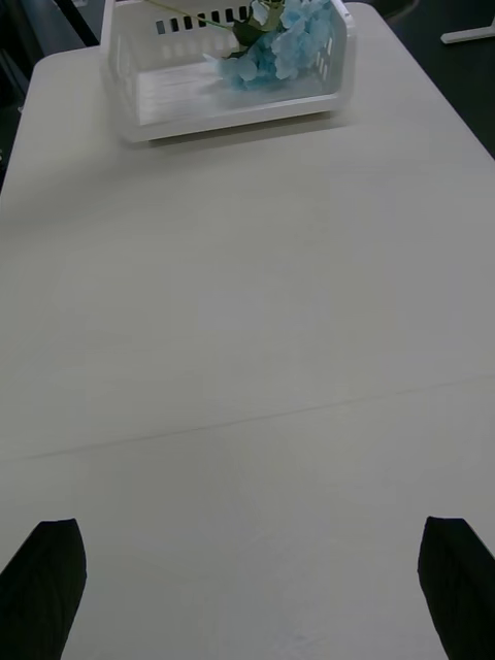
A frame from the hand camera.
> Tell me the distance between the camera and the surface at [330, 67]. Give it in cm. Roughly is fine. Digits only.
64
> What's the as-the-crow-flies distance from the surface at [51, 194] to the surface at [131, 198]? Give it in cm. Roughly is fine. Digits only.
13
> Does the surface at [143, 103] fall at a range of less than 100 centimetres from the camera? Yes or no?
yes
